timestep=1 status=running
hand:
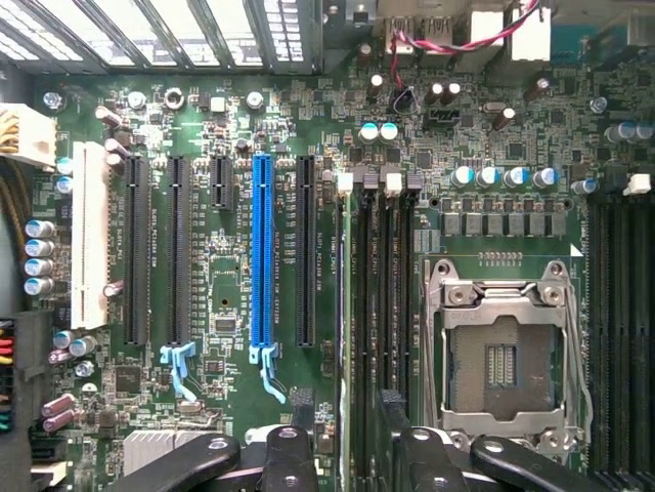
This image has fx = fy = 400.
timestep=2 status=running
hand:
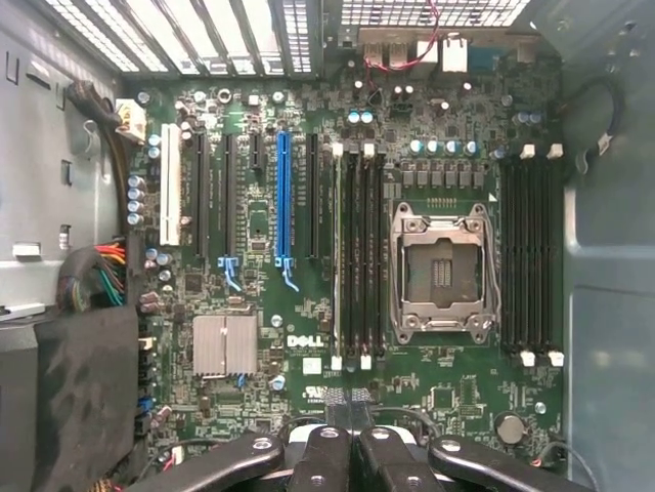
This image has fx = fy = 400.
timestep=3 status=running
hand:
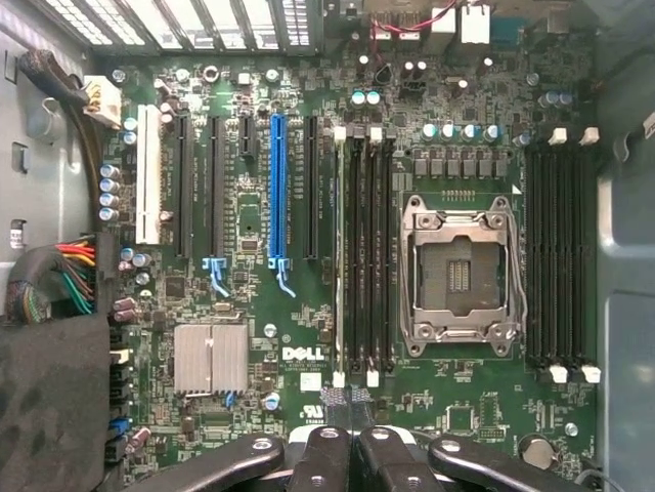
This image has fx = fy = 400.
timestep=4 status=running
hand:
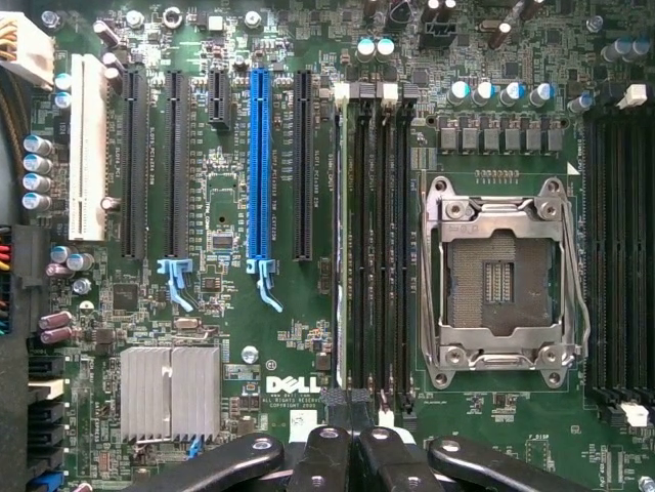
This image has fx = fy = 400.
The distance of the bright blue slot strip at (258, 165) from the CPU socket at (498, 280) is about 13 centimeters.
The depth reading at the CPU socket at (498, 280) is 20 centimeters.
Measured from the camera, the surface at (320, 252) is 20 centimeters away.
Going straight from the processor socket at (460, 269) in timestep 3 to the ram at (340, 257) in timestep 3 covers 8 centimeters.
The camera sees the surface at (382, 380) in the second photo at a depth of 30 centimeters.
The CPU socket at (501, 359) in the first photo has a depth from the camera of 20 centimeters.
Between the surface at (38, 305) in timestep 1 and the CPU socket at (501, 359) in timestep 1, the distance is 23 centimeters.
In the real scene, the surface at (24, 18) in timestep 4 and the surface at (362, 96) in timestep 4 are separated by 16 centimeters, point to point.
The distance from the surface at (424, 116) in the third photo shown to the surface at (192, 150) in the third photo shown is 15 centimeters.
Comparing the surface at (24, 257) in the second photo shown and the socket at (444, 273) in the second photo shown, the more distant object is the socket at (444, 273) in the second photo shown.
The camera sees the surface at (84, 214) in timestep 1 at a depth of 19 centimeters.
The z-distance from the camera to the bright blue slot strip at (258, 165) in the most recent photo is 19 centimeters.
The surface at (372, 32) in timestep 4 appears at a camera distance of 20 centimeters.
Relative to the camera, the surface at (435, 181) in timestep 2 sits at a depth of 30 centimeters.
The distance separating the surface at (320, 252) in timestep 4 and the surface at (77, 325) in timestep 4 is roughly 13 centimeters.
